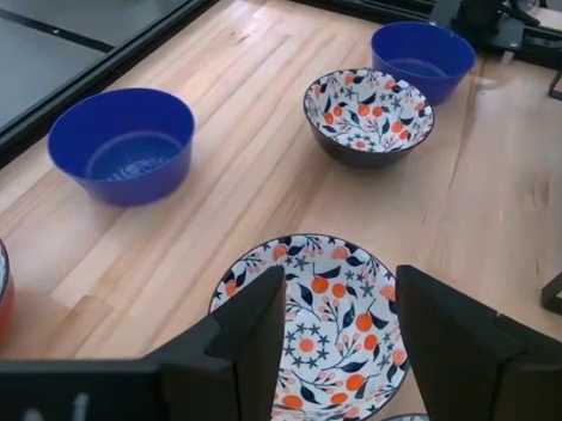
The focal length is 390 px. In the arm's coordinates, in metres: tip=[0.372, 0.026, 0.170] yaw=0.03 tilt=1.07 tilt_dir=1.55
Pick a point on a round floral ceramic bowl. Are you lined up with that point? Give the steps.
Round floral ceramic bowl: pixel (343, 368)
Where the gripper would land if it went straight down: (306, 418)
Error right in the image ~ 0.025 m
Error up in the image ~ 0.034 m
Image right, in the arm's axes = (cos(yaw), sin(yaw)) = (cos(0.03), sin(0.03)) = (1.000, 0.030)
Image up, in the arm's axes = (-sin(yaw), cos(yaw)) = (-0.030, 1.000)
Move = error right * image right + error up * image up = 0.025 * (1.000, 0.030) + 0.034 * (-0.030, 1.000) = (0.024, 0.035) m
Target = tip + move = (0.372, 0.026) + (0.024, 0.035) = (0.396, 0.061) m
Distance to move = sqrt(0.024**2 + 0.035**2) = 0.042 m
Lined up (within 0.02 m)? 0.042 >= 0.02, so no
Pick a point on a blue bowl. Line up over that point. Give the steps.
Blue bowl: pixel (120, 139)
Where the gripper would land if it went straight down: (306, 418)
Error right in the image ~ -0.183 m
Error up in the image ~ 0.250 m
Image right, in the arm's axes = (cos(yaw), sin(yaw)) = (cos(0.03), sin(0.03)) = (1.000, 0.030)
Image up, in the arm's axes = (-sin(yaw), cos(yaw)) = (-0.030, 1.000)
Move = error right * image right + error up * image up = -0.183 * (1.000, 0.030) + 0.250 * (-0.030, 1.000) = (-0.191, 0.245) m
Target = tip + move = (0.372, 0.026) + (-0.191, 0.245) = (0.181, 0.271) m
Distance to move = sqrt((-0.191)**2 + 0.245**2) = 0.311 m
Already lined up (within 0.02 m)? 0.311 >= 0.02, so no
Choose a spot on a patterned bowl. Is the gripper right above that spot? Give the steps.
Patterned bowl: pixel (370, 115)
Where the gripper would land if it went straight down: (306, 418)
Error right in the image ~ 0.064 m
Error up in the image ~ 0.284 m
Image right, in the arm's axes = (cos(yaw), sin(yaw)) = (cos(0.03), sin(0.03)) = (1.000, 0.030)
Image up, in the arm's axes = (-sin(yaw), cos(yaw)) = (-0.030, 1.000)
Move = error right * image right + error up * image up = 0.064 * (1.000, 0.030) + 0.284 * (-0.030, 1.000) = (0.055, 0.286) m
Target = tip + move = (0.372, 0.026) + (0.055, 0.286) = (0.427, 0.312) m
Distance to move = sqrt(0.055**2 + 0.286**2) = 0.291 m
Lined up (within 0.02 m)? 0.291 >= 0.02, so no
